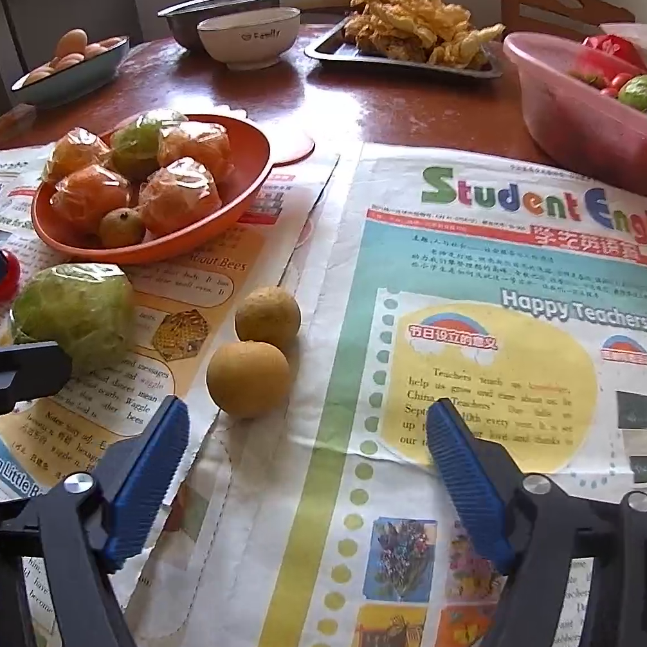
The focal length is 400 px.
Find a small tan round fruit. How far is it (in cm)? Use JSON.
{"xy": [249, 374], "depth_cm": 11.6}
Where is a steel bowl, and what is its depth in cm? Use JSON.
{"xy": [184, 14], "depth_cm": 38.9}
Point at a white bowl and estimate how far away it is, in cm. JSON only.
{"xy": [246, 40], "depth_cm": 32.6}
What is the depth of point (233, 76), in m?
0.362
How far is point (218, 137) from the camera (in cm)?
19.0
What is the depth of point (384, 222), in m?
0.187
